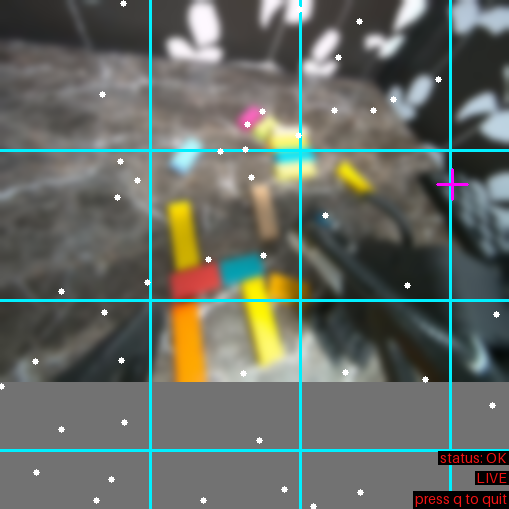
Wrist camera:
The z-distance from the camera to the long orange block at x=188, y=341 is 238mm.
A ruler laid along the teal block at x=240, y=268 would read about 59mm.
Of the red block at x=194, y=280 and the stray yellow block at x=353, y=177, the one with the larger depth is the stray yellow block.
